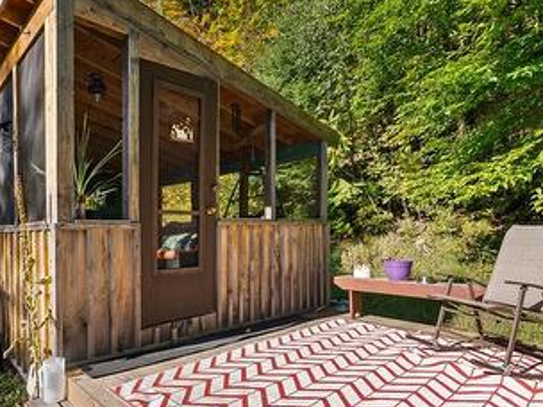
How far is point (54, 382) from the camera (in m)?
2.83
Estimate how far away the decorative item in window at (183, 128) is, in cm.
397.4
